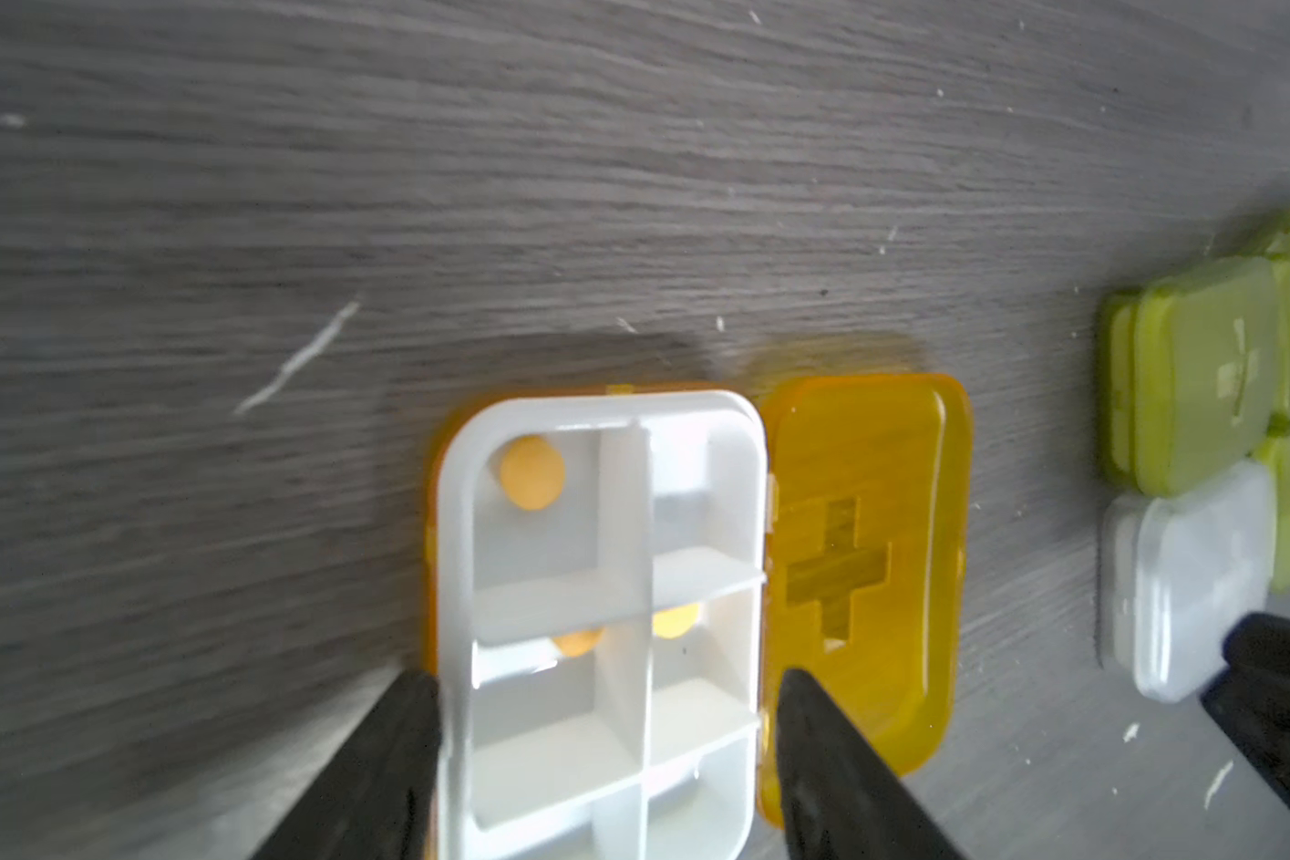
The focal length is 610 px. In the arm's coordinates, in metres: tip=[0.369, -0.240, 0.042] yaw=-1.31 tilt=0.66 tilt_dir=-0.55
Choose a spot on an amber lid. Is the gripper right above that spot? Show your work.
Amber lid: at (872, 522)
Spot straight below the gripper: (562, 680)
Gap right in the image ~ 0.090 m
Gap up in the image ~ 0.012 m
Image right, in the arm's axes = (cos(yaw), sin(yaw)) = (cos(-1.31), sin(-1.31)) = (0.258, -0.966)
Image up, in the arm's axes = (-sin(yaw), cos(yaw)) = (0.966, 0.258)
Move = gap right * image right + gap up * image up = 0.090 * (0.258, -0.966) + 0.012 * (0.966, 0.258) = (0.035, -0.084) m
Target = tip + move = (0.369, -0.240) + (0.035, -0.084) = (0.404, -0.324) m
Distance to move = sqrt(0.035**2 + (-0.084)**2) = 0.091 m
Lined up (within 0.02 m)? 0.091 >= 0.02, so no
